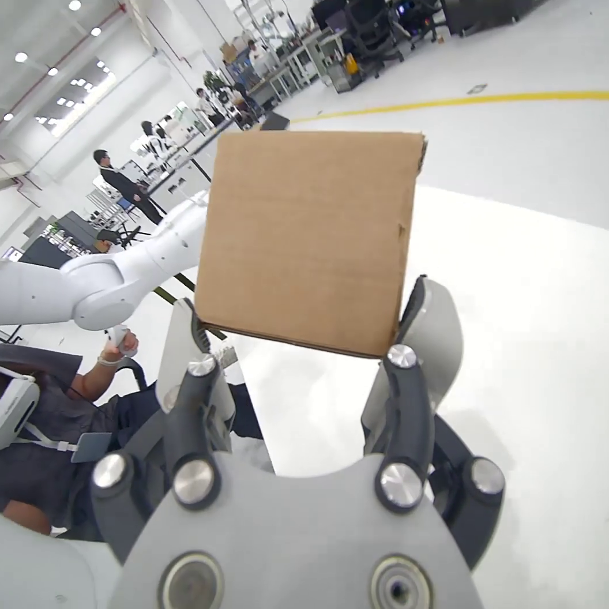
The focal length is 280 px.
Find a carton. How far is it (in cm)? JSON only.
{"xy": [305, 235], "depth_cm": 10.0}
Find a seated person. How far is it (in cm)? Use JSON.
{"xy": [72, 415], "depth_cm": 67.1}
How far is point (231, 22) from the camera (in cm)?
461.3
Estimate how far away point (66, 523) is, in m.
0.560
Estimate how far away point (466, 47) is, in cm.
234.6
